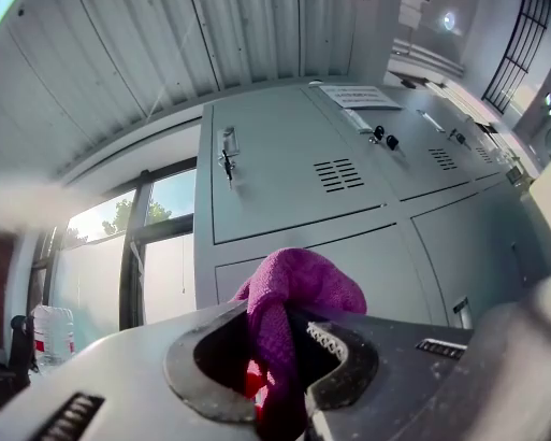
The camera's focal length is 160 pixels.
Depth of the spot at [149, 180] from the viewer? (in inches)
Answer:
about 47.9 inches
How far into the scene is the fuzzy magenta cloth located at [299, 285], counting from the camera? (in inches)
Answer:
about 4.0 inches
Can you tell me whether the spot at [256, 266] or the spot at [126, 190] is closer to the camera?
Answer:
the spot at [256, 266]
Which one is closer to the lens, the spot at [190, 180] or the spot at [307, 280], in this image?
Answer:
the spot at [307, 280]
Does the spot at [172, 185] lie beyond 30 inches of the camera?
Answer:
yes
